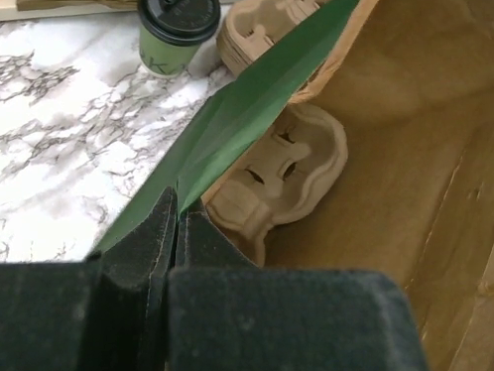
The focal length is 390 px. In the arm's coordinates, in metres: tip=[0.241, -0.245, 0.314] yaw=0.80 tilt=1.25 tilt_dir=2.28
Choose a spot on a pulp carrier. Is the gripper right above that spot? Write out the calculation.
Pulp carrier: at (271, 15)
Going straight down, the gripper lands at: (182, 197)
Error right in the image ≈ 0.165 m
Error up in the image ≈ 0.300 m
Image right, in the arm's axes = (cos(yaw), sin(yaw)) = (cos(0.80), sin(0.80)) = (0.697, 0.717)
Image up, in the arm's axes = (-sin(yaw), cos(yaw)) = (-0.717, 0.697)
Move = error right × image right + error up × image up = 0.165 × (0.697, 0.717) + 0.300 × (-0.717, 0.697) = (-0.100, 0.327) m
New position = tip + move = (0.241, -0.245) + (-0.100, 0.327) = (0.141, 0.082) m
Length of the move = √((-0.100)² + 0.327²) = 0.342 m
Lined up (within 0.02 m)? 0.342 ≥ 0.02, so no
